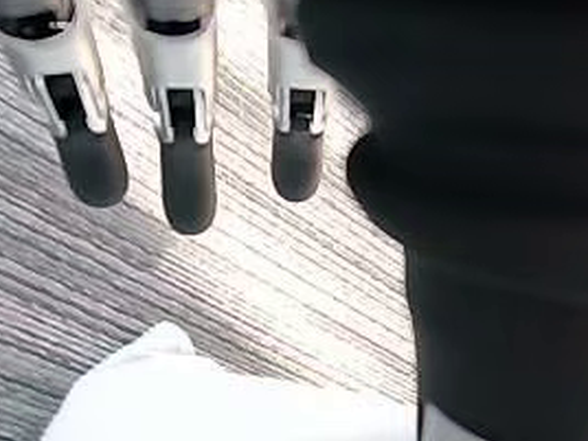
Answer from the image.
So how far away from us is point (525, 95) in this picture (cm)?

5.6 centimetres

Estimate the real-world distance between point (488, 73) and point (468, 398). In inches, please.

1.3 inches

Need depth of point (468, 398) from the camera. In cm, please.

7.1 centimetres

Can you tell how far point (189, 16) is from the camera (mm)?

173 millimetres

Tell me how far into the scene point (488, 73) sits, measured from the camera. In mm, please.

56 millimetres

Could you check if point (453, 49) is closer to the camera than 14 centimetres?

yes

